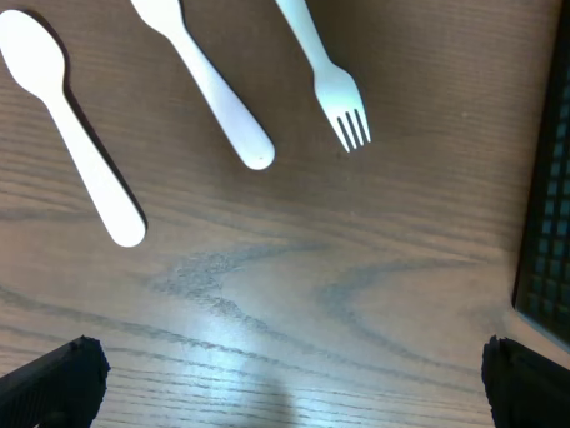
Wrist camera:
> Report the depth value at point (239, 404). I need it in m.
0.271 meters
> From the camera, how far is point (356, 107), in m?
0.262 meters
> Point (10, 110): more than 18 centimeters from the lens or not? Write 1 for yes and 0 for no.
1
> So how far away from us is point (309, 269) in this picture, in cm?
27.0 centimeters
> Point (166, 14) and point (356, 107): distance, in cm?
13.5 centimeters
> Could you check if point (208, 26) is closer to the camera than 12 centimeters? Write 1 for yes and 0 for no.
0
